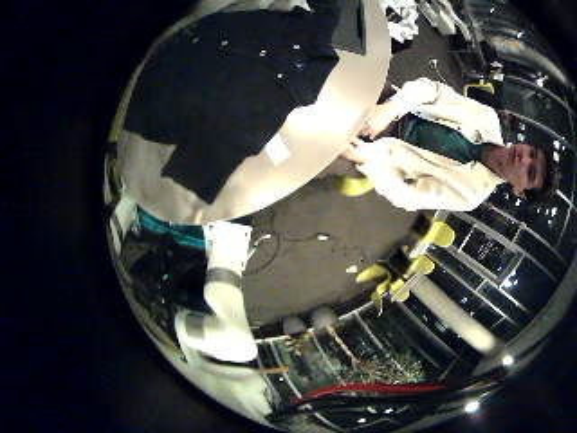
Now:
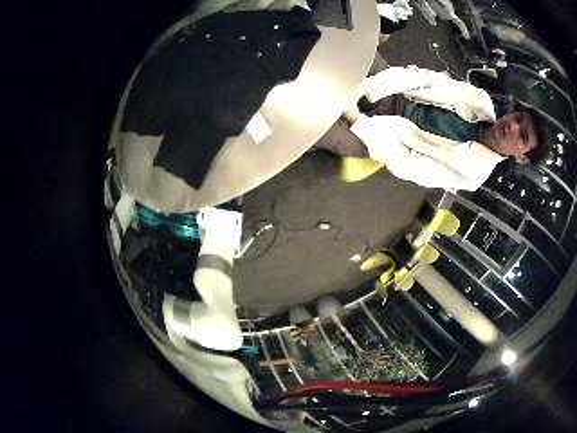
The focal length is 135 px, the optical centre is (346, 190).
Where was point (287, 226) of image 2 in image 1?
[286, 237]
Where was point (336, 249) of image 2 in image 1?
[333, 261]
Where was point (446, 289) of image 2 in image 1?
[442, 300]
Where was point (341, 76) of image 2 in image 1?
[355, 103]
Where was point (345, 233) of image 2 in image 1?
[342, 245]
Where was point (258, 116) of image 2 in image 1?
[277, 138]
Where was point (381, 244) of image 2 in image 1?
[377, 256]
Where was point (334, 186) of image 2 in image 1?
[333, 200]
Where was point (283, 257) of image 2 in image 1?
[280, 267]
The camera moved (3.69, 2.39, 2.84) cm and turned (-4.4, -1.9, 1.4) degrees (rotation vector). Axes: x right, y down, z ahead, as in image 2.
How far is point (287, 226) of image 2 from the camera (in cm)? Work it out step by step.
Same point in image 1: (286, 237)
Lens distortion: small
Without the rotation = (286, 237) rotated by (4.4, 1.9, -1.4) degrees = (294, 226)
Parallax in x = 294 - 287 = 7 px, too small to triangulate
Estimated depth ~ 123.0 cm
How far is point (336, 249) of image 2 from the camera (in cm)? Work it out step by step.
Same point in image 1: (333, 261)
Lens distortion: small
Without the rotation = (333, 261) rotated by (4.4, 1.9, -1.4) degrees = (339, 248)
Parallax in x = 339 - 336 = 3 px, too small to triangulate
Estimated depth ~ 174.5 cm
